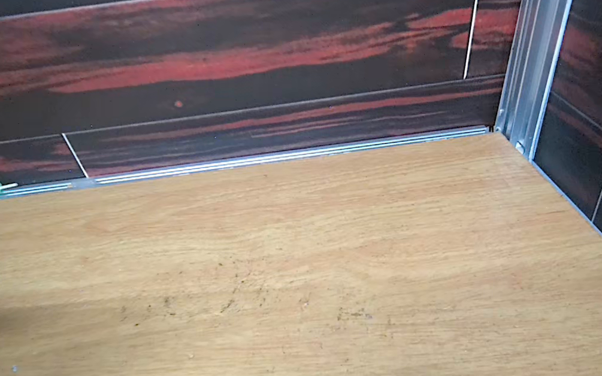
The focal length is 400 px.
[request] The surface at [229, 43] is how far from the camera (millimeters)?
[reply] approx. 424mm
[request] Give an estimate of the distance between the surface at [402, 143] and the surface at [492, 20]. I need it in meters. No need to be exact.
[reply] approx. 0.14m
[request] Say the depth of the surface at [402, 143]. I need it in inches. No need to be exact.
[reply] approx. 18in
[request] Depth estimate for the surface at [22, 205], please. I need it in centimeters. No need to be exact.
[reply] approx. 42cm
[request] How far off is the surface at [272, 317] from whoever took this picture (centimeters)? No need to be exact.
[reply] approx. 27cm
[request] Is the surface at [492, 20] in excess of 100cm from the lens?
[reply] nope
